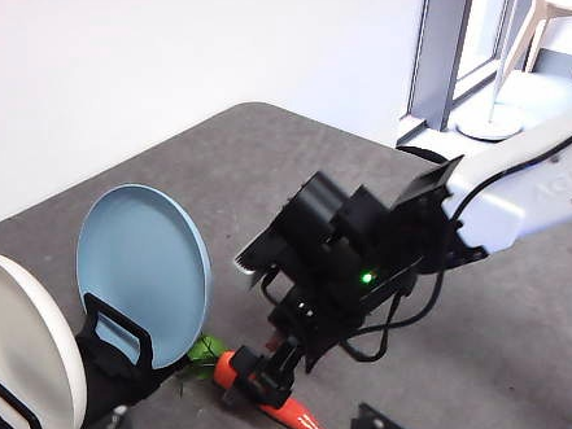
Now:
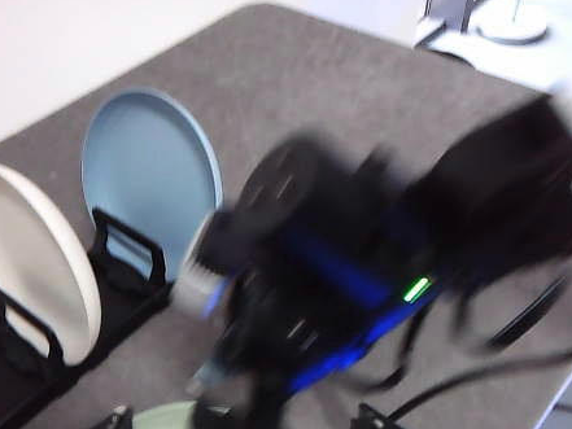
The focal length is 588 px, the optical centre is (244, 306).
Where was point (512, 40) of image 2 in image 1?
[488, 139]
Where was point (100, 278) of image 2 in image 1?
[87, 361]
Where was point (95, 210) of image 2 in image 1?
[86, 294]
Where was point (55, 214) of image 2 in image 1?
[47, 302]
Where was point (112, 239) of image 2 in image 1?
[101, 323]
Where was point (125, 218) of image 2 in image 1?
[115, 303]
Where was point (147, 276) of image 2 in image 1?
[134, 361]
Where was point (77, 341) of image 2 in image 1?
[59, 428]
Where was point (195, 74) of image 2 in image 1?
[189, 166]
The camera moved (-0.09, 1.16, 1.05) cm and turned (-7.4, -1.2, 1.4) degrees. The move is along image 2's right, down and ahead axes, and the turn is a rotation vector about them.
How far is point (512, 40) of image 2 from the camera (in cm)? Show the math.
In image 1: (488, 139)
Lens distortion: small
Corrected for the turn = (488, 139) rotated by (7.4, 1.2, -1.4) degrees = (509, 45)
Parallax in y = 45 - 40 = 5 px, too small to triangulate
Estimated depth: about 265.1 cm
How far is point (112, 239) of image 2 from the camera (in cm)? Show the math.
In image 1: (101, 323)
Lens distortion: small
Corrected for the turn = (101, 323) rotated by (7.4, 1.2, -1.4) degrees = (113, 250)
Parallax in y = 250 - 239 = 11 px
Pixels from centre = 250 - 306 = -56 px
Depth = (focal length * move down - pixels from centre * move ahead) / parallax = (588 * 1.16 - (-56) * 1.05) / 11 = (682.08 - (-58.8)) / 11 = 740.88 / 11 = 67.4 cm
